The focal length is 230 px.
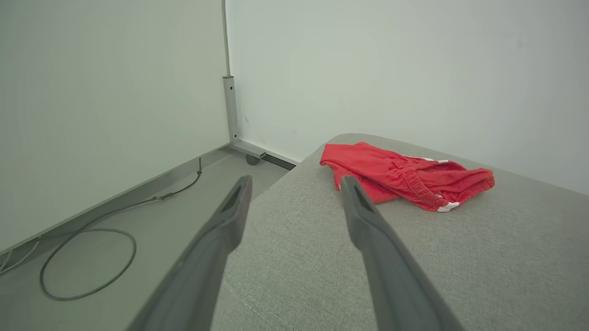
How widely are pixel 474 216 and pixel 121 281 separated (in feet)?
2.347

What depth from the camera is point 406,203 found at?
0.318 meters

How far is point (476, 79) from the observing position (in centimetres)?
54.0

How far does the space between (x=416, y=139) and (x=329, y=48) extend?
38.2 centimetres

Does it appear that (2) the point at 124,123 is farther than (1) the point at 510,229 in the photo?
Yes

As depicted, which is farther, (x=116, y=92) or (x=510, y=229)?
(x=116, y=92)

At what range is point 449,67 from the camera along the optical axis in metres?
0.560

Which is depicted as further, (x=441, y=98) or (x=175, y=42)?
(x=175, y=42)

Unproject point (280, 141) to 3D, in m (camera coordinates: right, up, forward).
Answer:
(-0.051, 0.072, 0.950)

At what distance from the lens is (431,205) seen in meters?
0.299

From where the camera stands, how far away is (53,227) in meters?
0.546

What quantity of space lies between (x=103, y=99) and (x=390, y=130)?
0.809 m

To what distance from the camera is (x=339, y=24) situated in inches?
25.71

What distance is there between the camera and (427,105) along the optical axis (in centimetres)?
61.7

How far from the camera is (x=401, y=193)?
30.4cm

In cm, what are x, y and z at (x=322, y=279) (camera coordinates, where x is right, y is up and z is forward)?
(3.1, -12.6, 23.4)

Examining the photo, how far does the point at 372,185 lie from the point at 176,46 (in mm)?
716

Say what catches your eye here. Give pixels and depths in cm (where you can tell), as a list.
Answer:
- garment (405, 177): 29.5 cm
- dark cable (131, 249)
